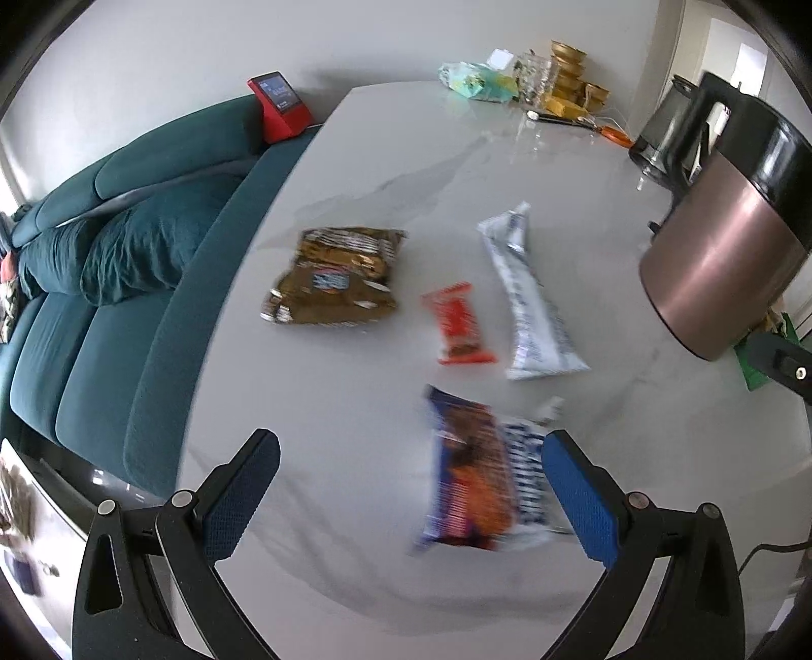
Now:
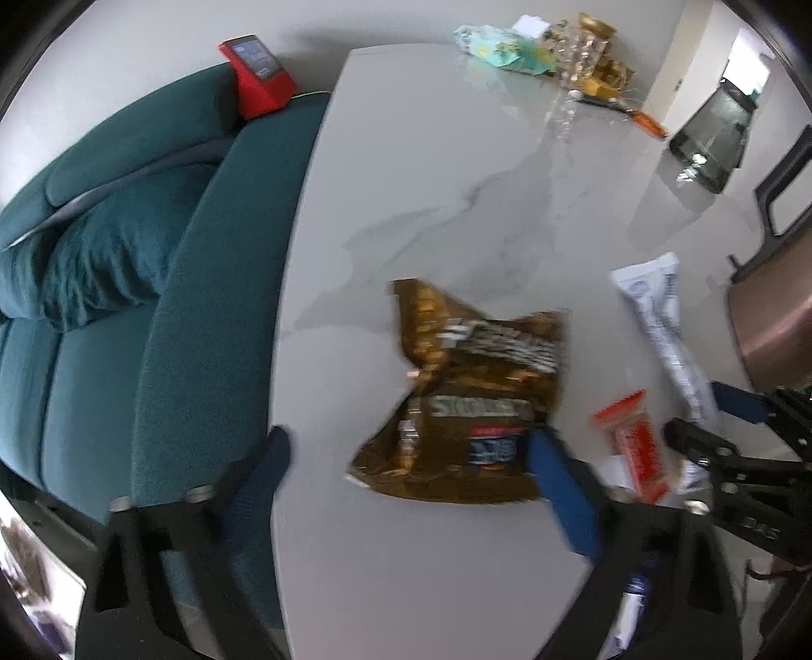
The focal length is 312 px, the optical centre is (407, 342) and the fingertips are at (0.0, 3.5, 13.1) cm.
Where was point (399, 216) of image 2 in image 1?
[331, 198]
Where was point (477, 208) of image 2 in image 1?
[383, 191]
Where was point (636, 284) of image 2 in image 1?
[488, 225]
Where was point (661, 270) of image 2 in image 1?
[509, 213]
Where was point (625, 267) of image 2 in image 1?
[490, 219]
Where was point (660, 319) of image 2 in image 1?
[496, 242]
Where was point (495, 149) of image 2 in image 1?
[421, 156]
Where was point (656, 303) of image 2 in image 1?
[496, 233]
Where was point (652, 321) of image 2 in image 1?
[491, 244]
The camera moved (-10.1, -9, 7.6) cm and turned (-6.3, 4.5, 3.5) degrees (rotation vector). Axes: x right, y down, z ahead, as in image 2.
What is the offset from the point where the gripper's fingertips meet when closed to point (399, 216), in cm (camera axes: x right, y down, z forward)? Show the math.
Match in image 1: (331, 198)
Lens distortion: too large to triangulate
Depth ≈ 17.7 cm
Right of the camera ≈ -0.5 cm
Down from the camera ≈ -7.6 cm
From the fingertips = (right, down, depth) − fingertips = (-0.5, -7.6, 17.7) − (0.0, 3.5, 13.1) = (-0.5, -11.1, 4.6) cm
If I closed now, would that point be between the fingertips? no
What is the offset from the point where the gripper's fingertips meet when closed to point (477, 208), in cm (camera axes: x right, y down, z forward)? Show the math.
Match in image 1: (383, 191)
Lens distortion: too large to triangulate
Depth ≈ 18.6 cm
Right of the camera ≈ 4.6 cm
Down from the camera ≈ -8.7 cm
From the fingertips = (right, down, depth) − fingertips = (4.6, -8.7, 18.6) − (0.0, 3.5, 13.1) = (4.6, -12.2, 5.5) cm
If I closed now, would that point be between the fingertips? no
